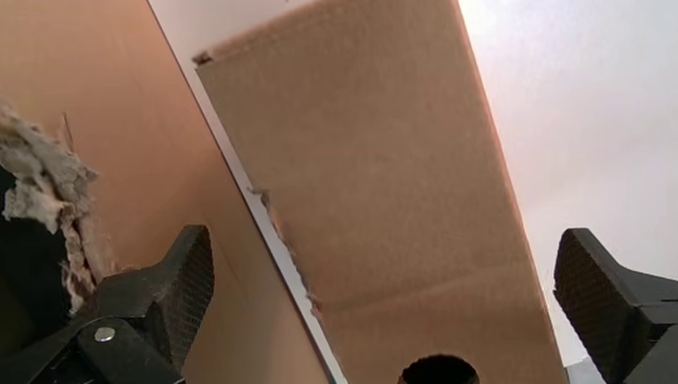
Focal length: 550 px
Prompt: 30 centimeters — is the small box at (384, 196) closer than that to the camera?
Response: Yep

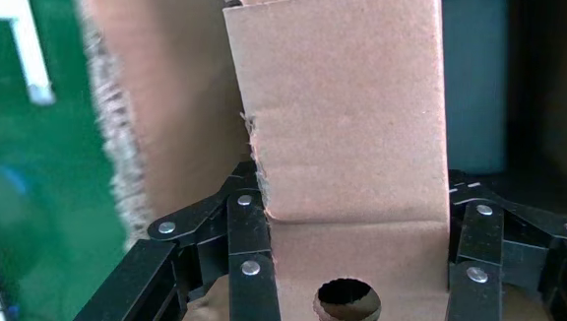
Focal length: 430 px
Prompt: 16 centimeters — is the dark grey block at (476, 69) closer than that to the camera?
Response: Nope

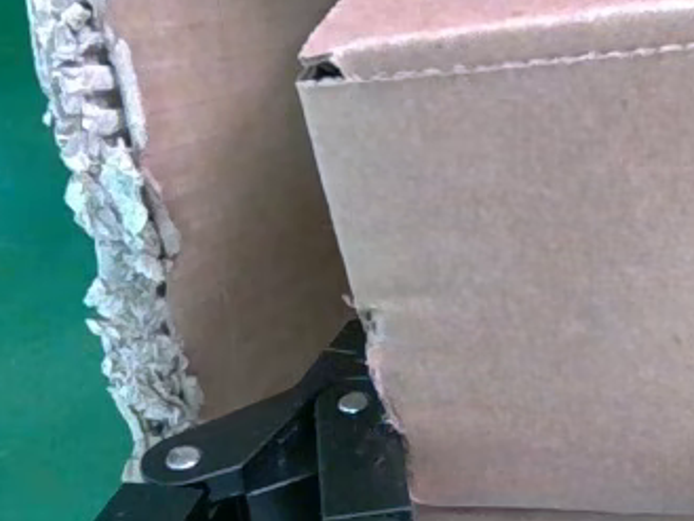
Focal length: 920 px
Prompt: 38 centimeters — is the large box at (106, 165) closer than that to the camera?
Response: Yep

